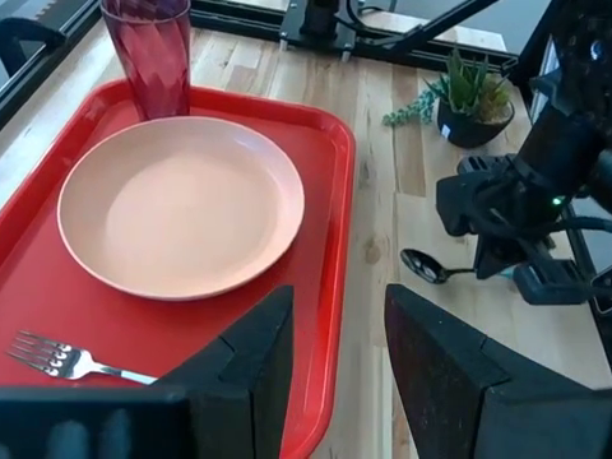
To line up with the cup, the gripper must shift left.
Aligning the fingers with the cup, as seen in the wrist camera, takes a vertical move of 4in up.
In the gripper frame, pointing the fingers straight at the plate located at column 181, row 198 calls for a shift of 6in left and 3in down.
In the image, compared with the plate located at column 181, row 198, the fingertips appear lower.
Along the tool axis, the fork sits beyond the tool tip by 8in.
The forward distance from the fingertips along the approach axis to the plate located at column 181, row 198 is 14in.
